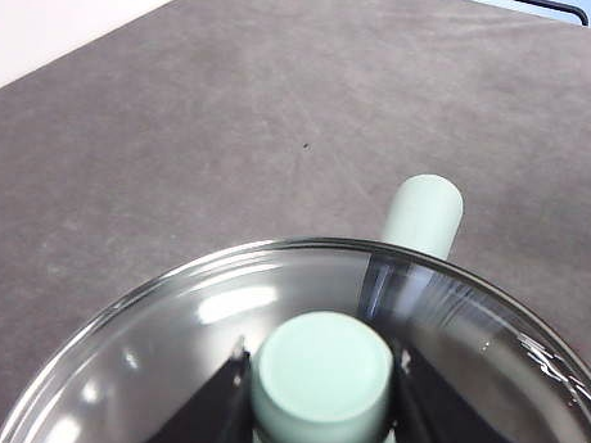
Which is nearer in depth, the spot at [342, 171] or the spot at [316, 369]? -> spot at [316, 369]
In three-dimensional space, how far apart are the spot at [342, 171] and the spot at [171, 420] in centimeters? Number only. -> 38.6
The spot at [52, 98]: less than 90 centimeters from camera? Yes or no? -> yes
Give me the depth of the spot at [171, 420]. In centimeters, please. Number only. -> 9.2
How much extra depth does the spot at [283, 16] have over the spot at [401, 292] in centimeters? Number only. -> 49.9
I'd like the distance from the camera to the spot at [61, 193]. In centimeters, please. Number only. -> 44.6
